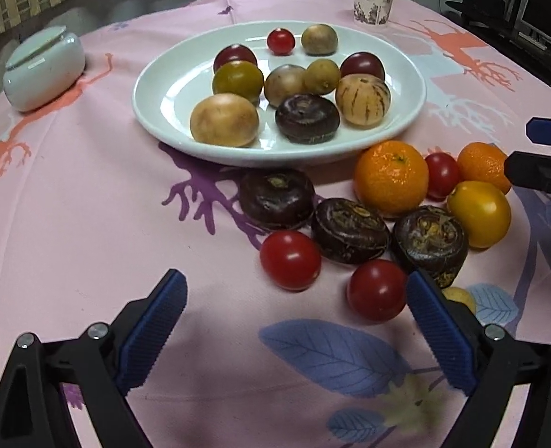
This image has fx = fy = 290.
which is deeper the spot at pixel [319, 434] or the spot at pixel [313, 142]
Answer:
spot at pixel [313, 142]
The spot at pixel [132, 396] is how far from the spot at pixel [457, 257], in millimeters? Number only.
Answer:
176
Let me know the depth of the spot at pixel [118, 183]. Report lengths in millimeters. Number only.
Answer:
190
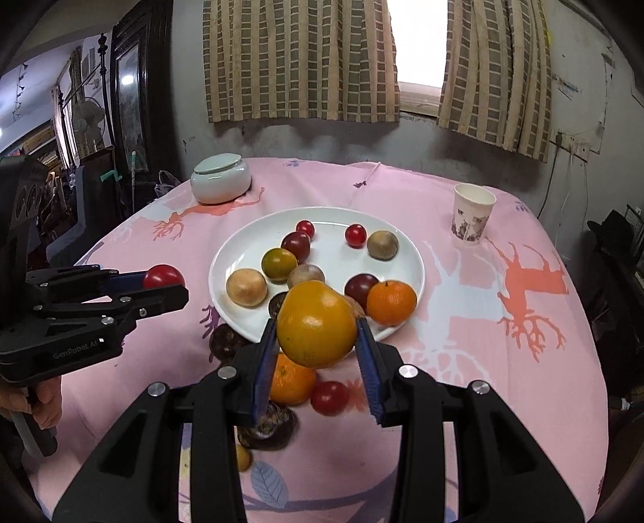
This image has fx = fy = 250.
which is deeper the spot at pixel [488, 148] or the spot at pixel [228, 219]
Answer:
spot at pixel [488, 148]
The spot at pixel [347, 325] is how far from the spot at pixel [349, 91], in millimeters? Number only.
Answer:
951
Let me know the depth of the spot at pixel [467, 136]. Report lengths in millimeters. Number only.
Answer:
761
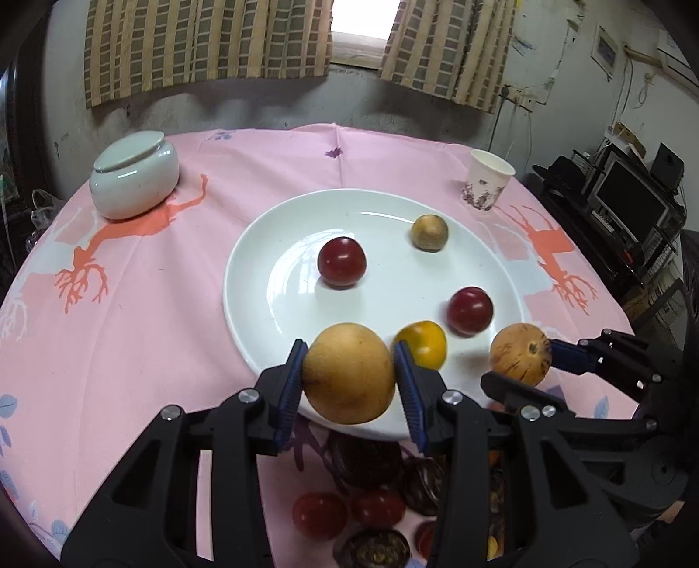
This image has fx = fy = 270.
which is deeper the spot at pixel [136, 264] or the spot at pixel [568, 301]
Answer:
spot at pixel [568, 301]
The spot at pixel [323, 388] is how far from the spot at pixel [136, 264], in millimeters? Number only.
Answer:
240
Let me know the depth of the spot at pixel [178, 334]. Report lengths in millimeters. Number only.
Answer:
176
